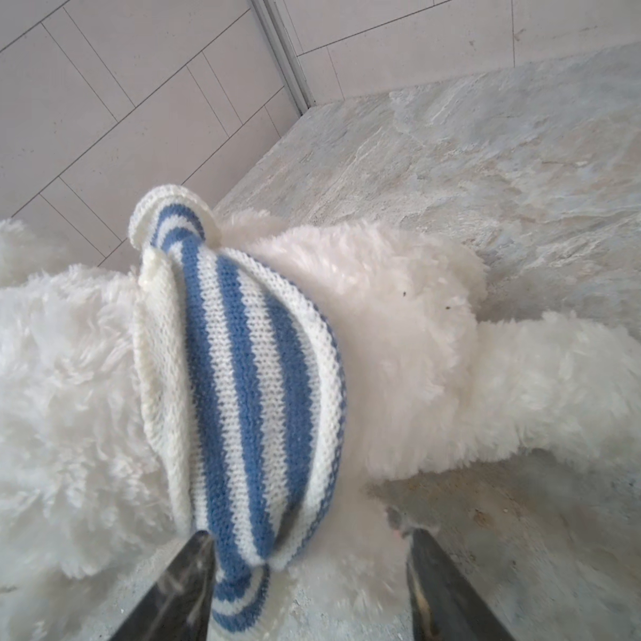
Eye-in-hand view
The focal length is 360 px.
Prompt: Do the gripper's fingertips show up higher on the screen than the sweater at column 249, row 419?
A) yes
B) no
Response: B) no

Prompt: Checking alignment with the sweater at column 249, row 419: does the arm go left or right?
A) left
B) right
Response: A) left

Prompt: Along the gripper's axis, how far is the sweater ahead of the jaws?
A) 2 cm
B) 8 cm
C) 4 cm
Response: A) 2 cm

